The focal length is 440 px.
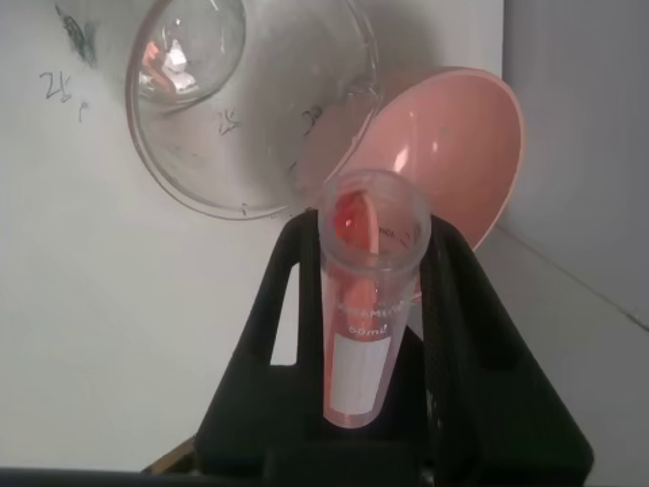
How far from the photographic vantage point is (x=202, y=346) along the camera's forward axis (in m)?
0.327

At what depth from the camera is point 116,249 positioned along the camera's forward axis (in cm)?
24.9

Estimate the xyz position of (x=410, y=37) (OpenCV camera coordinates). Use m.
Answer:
(0.053, -0.127, 0.271)

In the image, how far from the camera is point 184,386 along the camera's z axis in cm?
33.9

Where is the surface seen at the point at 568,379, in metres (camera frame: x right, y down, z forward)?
(0.273, 0.152, 0.480)

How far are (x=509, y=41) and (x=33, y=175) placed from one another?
310mm

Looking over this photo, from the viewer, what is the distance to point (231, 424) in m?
0.069

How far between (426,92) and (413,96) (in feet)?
0.036

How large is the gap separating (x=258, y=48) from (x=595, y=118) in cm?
22.2

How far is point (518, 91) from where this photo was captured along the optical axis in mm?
330

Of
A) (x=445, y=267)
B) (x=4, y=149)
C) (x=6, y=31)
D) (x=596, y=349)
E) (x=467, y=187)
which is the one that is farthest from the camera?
(x=596, y=349)

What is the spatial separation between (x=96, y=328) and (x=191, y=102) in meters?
0.150

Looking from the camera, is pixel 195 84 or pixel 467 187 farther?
pixel 467 187

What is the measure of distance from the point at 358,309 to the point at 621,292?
33.6 cm

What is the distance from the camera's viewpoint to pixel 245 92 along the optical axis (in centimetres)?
23.8

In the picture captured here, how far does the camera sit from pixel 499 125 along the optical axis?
263 mm

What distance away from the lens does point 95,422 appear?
0.312 m

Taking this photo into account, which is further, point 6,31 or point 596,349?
point 596,349

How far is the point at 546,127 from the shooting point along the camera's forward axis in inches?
12.89

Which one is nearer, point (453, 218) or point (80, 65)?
point (80, 65)

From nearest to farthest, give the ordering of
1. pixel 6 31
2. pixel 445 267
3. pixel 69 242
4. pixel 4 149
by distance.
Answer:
pixel 445 267 < pixel 6 31 < pixel 4 149 < pixel 69 242

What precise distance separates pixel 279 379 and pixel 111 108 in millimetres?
183

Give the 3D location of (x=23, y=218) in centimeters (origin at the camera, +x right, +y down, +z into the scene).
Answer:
(-14.7, -1.2, 21.5)
